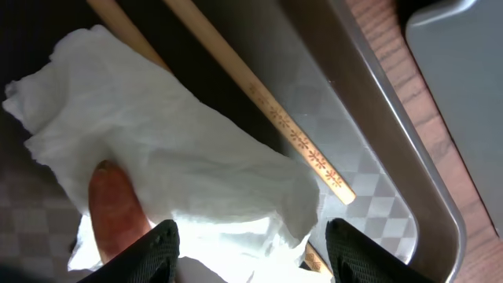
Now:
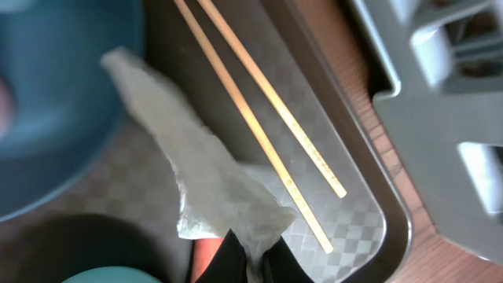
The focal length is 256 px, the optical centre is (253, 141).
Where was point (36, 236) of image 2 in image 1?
out of view
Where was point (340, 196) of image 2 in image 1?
[346, 203]
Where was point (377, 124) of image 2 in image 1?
[412, 74]
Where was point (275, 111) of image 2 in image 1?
[216, 63]
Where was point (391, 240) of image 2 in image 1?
[426, 254]
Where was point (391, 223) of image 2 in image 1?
[426, 232]
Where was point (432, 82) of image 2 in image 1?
out of view
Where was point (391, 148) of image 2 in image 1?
[434, 116]
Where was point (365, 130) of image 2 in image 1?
[388, 86]
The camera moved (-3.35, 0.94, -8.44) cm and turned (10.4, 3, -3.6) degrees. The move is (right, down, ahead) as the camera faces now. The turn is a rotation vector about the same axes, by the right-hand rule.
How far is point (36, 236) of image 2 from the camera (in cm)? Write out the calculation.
Same point in image 1: out of view, so can't triangulate
Depth by eye ≈ 17.1 cm
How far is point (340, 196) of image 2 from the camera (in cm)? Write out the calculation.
Same point in image 1: (346, 203)
Lens distortion: small
Corrected for the turn = (346, 203) rotated by (-10.4, -3, 3.6) degrees = (331, 259)
Shift in y = 259 - 196 = 63 px
Pixels from centre = 259 - 141 = 118 px
Depth = (focal length × move down - pixels from centre × move ahead) / shift = (256 × 0.94 - 118 × (-8.44)) / 63 = (240.64 - (-995.92)) / 63 = 1236.56 / 63 = 19.6 cm
